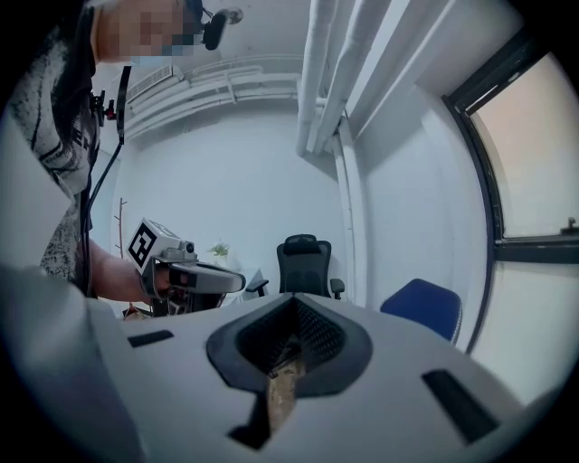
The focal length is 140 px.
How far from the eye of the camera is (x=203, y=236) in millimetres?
1405

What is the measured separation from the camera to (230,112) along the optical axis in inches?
57.30

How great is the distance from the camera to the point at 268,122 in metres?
1.462

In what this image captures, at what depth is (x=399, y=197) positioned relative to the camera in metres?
0.720

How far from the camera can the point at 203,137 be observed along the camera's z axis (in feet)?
4.725

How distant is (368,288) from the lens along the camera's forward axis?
1.128 metres

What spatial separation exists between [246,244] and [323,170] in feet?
3.874

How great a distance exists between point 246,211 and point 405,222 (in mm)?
1394

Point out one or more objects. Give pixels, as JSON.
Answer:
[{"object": "blue chair", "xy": [425, 307]}]

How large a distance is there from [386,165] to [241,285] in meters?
1.082

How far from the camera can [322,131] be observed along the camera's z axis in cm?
106.8

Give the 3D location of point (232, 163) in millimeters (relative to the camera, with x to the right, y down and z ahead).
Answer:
(-696, -771, 1439)

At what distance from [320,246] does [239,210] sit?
0.930 metres

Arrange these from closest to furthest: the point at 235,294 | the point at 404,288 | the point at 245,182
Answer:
the point at 404,288 < the point at 235,294 < the point at 245,182

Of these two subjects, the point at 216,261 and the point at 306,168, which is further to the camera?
the point at 306,168

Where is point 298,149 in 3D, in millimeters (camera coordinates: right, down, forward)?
(72, -867, 1371)

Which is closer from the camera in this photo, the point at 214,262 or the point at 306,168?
the point at 214,262

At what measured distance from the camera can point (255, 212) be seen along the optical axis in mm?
1425
